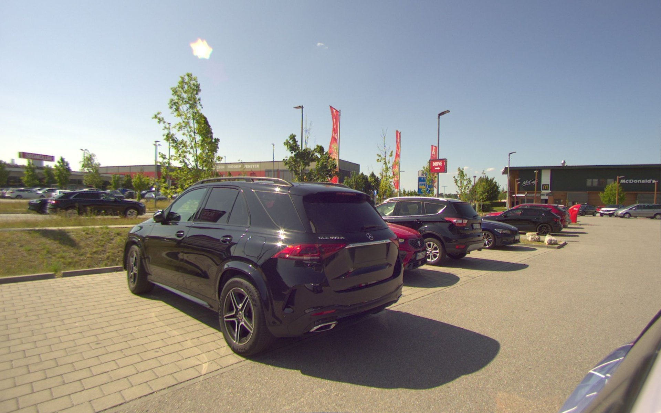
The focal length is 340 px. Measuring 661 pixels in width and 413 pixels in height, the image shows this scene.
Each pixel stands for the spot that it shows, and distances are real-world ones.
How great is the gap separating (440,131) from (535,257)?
8.31 metres

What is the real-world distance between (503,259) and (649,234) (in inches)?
597

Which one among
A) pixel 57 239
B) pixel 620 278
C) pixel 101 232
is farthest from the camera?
pixel 101 232

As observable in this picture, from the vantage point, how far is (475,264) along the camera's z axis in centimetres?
871

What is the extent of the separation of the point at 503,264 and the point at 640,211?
44.2 meters

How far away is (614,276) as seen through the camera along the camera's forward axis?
7.42m

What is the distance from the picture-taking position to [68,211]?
19055mm

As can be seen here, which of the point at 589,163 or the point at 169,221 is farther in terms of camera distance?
the point at 589,163

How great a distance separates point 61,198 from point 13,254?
33.8ft

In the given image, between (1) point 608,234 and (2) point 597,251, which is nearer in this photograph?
(2) point 597,251

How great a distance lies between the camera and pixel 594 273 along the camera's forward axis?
773 cm

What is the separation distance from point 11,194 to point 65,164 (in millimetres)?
7265

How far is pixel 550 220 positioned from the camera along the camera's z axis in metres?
17.6

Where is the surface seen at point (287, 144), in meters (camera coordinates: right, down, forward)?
(-1.75, -2.55, 15.64)

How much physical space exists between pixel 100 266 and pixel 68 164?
177ft

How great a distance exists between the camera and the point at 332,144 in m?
18.1

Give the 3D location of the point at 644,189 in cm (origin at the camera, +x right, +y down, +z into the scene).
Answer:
(6263, -239, 6709)

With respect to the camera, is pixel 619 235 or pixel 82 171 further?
pixel 82 171

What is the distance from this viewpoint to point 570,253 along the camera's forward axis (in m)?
11.0

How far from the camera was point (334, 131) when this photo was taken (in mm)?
18193

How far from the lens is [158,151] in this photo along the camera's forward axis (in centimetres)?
1237

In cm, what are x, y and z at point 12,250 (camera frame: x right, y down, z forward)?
(-959, 141, 1047)

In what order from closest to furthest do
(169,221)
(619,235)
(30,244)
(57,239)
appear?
(169,221)
(30,244)
(57,239)
(619,235)
